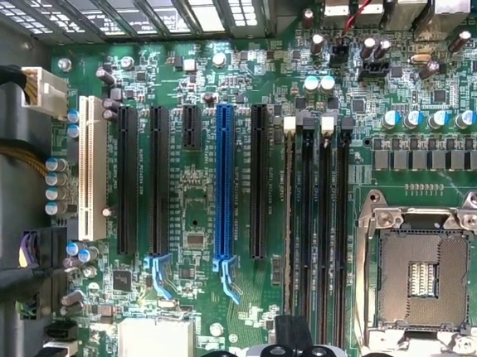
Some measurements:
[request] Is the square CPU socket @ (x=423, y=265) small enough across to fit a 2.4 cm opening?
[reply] no
